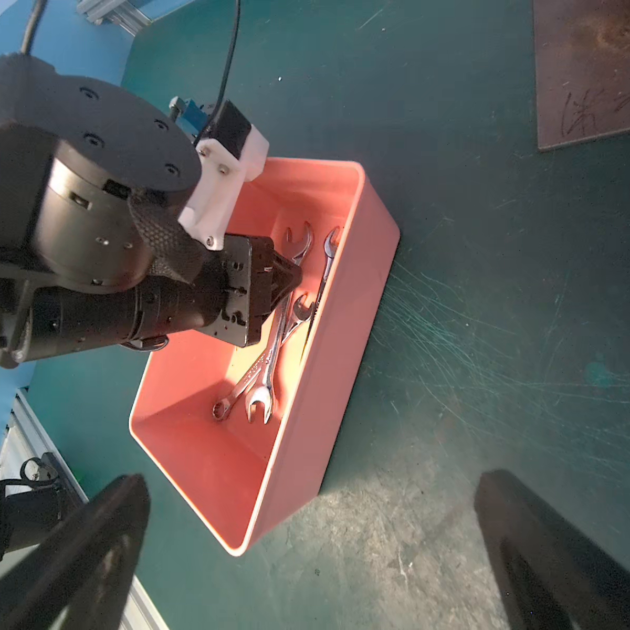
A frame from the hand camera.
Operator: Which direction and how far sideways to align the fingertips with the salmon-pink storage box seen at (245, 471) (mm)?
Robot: 47 to the left
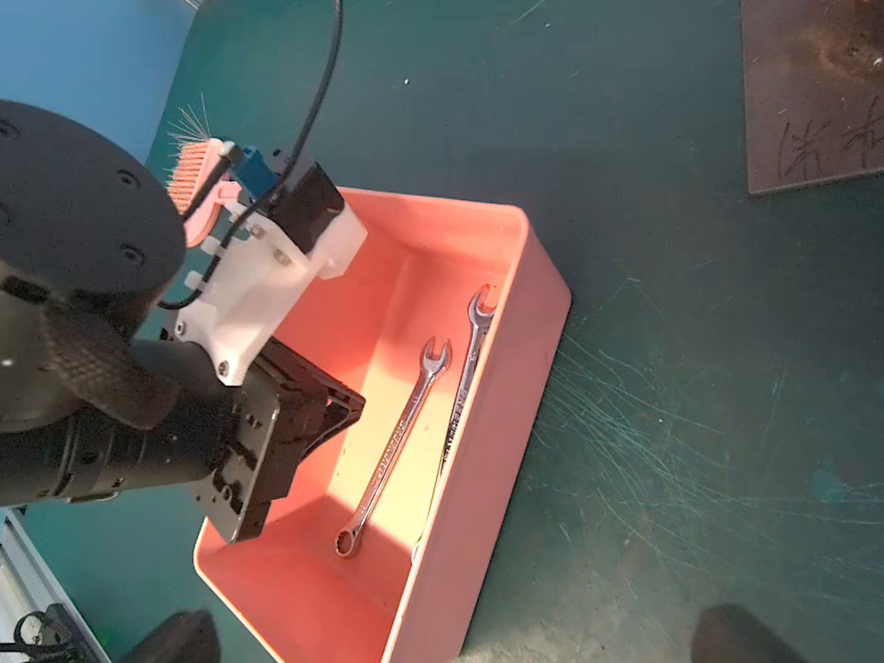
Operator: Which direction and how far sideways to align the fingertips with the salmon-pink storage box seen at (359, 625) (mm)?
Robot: 48 to the left
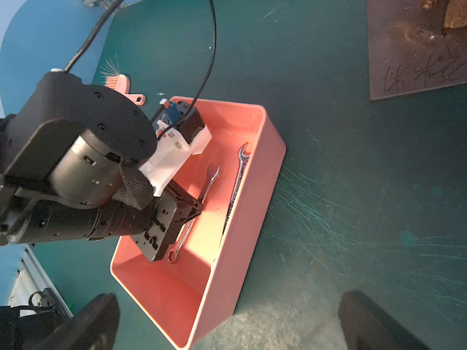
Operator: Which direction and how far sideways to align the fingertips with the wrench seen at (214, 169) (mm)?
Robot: 12 to the left
